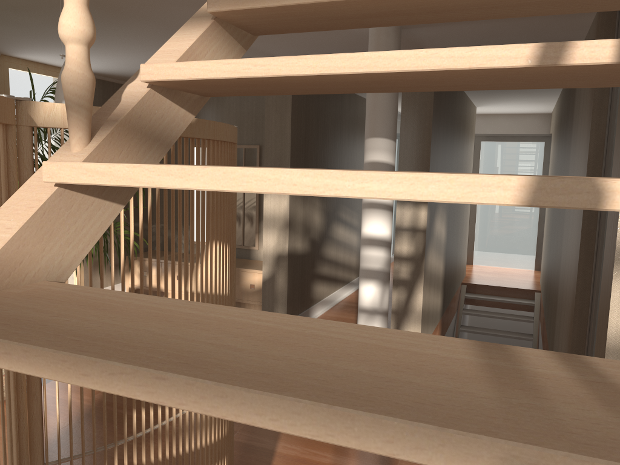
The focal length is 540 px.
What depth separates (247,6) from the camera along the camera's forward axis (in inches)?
42.0

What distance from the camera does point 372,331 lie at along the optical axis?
1.88ft

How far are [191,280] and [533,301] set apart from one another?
640 cm

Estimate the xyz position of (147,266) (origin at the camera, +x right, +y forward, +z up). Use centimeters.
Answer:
(-181, 597, -38)

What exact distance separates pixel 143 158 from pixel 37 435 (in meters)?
0.66

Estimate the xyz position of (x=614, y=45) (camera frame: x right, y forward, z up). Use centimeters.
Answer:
(38, 66, 23)

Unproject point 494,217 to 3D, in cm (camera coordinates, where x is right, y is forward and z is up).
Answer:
(293, 855, 25)

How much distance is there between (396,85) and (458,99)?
4.99m

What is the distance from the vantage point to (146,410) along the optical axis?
3.32m

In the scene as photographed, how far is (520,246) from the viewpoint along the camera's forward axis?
333 inches

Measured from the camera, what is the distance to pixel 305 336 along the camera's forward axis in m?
0.55

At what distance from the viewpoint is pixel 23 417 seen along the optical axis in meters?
1.11

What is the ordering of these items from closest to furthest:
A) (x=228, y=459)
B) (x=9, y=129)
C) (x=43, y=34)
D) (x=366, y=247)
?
(x=9, y=129), (x=228, y=459), (x=366, y=247), (x=43, y=34)

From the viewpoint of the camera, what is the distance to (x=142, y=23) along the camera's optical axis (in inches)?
136

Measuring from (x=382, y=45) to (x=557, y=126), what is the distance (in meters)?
3.69

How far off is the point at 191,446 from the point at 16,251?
96cm

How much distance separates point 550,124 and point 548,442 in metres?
8.60

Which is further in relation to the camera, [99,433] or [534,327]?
[534,327]

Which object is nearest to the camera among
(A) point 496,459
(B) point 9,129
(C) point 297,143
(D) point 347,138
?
(A) point 496,459

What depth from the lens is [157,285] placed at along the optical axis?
1.32 m

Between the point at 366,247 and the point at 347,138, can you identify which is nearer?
the point at 366,247

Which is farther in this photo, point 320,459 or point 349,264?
point 349,264

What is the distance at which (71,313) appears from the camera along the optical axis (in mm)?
608
